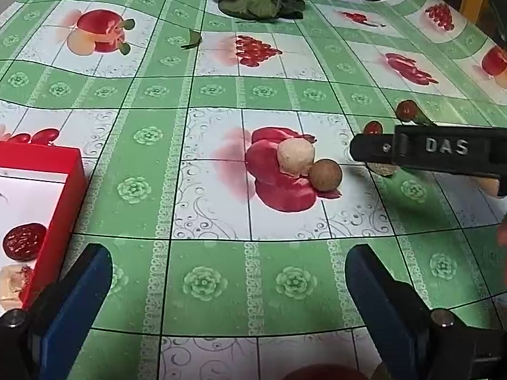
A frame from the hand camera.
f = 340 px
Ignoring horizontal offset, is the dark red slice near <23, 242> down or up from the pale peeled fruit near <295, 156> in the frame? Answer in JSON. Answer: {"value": "down"}
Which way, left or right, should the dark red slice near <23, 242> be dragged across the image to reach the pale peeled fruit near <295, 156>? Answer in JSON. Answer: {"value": "right"}
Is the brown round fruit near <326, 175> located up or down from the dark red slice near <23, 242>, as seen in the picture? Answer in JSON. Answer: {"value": "up"}
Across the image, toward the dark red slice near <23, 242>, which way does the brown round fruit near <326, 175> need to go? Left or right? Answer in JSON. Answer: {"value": "left"}
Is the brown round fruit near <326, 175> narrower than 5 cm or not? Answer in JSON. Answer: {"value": true}
